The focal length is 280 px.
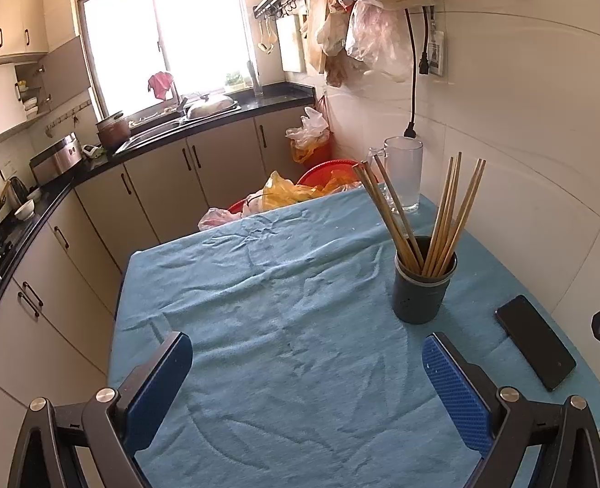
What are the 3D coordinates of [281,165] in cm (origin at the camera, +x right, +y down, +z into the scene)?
(-10.3, -44.7, 155.1)

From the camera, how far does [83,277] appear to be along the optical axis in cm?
112.0

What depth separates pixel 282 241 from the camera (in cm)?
55.2

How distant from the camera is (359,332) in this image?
373 mm

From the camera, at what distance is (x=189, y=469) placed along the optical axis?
237 millimetres

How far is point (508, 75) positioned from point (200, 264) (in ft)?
2.369

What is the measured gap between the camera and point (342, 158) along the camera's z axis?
130.6cm

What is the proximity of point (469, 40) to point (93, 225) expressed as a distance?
187.5 cm

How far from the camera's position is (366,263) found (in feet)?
1.559

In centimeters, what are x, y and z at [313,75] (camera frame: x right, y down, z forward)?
(6.2, -88.5, 128.6)

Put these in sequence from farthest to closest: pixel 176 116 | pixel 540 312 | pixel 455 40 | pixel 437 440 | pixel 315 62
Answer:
pixel 176 116, pixel 315 62, pixel 455 40, pixel 540 312, pixel 437 440

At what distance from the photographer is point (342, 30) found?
753 mm

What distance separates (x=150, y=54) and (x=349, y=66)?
1.459 meters

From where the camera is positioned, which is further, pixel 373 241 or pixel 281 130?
pixel 281 130

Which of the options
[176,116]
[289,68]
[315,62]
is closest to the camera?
[315,62]

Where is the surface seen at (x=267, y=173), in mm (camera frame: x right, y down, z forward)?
(-183, -398, 1556)

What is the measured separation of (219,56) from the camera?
5.135ft

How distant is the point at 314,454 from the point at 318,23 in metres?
1.223

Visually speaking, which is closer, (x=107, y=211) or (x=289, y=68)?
(x=107, y=211)

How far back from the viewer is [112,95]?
146.5 cm

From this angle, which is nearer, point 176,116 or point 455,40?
point 455,40

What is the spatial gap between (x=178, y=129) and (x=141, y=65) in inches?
31.12

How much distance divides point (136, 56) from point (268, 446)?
2192mm
